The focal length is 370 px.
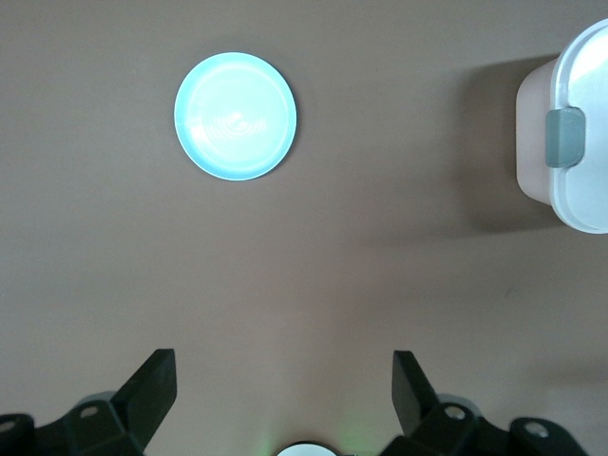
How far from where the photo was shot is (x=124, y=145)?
1.916ft

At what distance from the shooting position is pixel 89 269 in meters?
0.633

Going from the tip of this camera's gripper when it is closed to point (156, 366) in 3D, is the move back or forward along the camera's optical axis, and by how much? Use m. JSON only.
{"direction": "back", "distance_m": 0.032}

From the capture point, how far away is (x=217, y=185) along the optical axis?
59.3cm

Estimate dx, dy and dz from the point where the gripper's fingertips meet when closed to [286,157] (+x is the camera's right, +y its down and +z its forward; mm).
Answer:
(-22, -180, 415)

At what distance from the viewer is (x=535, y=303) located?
619 millimetres

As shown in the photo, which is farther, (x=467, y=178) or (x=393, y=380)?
(x=467, y=178)

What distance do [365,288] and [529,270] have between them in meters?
0.273

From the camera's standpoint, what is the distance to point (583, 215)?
43.0 cm

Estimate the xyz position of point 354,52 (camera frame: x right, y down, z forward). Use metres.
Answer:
(0.071, -0.265, 0.542)

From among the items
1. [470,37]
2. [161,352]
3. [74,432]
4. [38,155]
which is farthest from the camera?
[38,155]

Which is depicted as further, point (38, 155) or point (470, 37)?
point (38, 155)

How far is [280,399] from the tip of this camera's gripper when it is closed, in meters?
0.570

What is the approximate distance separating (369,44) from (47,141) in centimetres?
52.8

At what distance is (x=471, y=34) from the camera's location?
531mm

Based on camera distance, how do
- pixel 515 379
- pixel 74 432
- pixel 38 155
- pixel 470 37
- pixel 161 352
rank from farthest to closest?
pixel 515 379 > pixel 38 155 > pixel 470 37 > pixel 161 352 > pixel 74 432

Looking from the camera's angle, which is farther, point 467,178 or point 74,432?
point 467,178

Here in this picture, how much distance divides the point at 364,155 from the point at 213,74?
0.259 metres

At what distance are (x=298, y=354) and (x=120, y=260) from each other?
0.350 metres

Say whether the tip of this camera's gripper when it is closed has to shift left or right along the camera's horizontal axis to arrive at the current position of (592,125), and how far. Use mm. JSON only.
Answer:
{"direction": "right", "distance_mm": 330}

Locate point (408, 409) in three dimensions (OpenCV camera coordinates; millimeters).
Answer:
(35, 62, 128)

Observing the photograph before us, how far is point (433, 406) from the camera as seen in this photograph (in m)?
0.114

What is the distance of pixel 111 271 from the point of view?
24.89 inches

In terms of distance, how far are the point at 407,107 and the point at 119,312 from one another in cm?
59.4

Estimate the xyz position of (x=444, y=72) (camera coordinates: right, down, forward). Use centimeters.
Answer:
(20.4, -23.7, 54.4)

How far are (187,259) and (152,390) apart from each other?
516 millimetres

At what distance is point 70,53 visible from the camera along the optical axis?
556 mm
